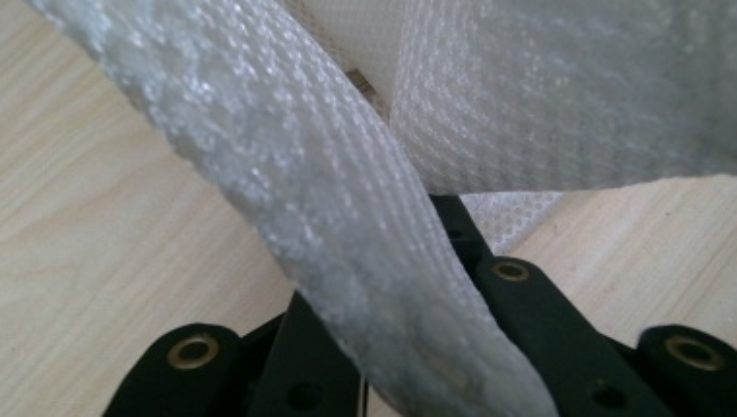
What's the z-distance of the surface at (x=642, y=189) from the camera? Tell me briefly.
In camera coordinates, the surface at (x=642, y=189) has a depth of 15.2 centimetres.
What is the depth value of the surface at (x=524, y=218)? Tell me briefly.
The camera sees the surface at (x=524, y=218) at a depth of 14.3 centimetres.
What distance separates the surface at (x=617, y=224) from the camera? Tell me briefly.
The depth of the surface at (x=617, y=224) is 14.9 centimetres.
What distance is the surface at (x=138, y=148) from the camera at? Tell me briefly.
From where the picture was taken, the surface at (x=138, y=148) is about 15.4 centimetres away.
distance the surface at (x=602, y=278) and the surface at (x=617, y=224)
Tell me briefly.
Between the surface at (x=602, y=278) and the surface at (x=617, y=224), the distance is 2.1 centimetres.
